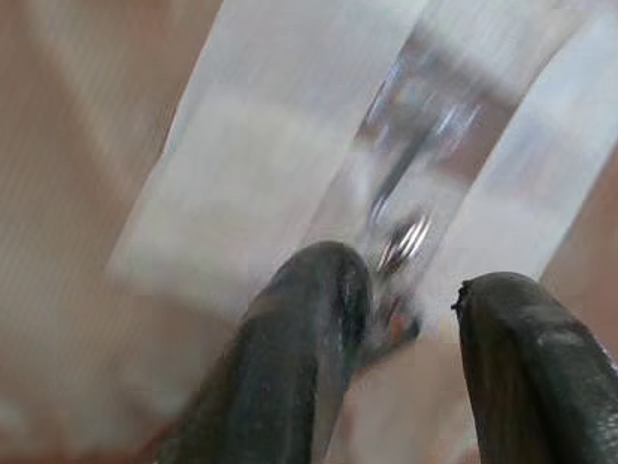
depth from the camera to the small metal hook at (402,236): 13.5 centimeters
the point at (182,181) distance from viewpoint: 11.5 centimeters
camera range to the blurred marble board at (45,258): 11.2 centimeters
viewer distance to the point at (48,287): 11.4 centimeters
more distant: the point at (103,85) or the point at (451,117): the point at (451,117)
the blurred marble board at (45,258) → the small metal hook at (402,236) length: 7.3 centimeters
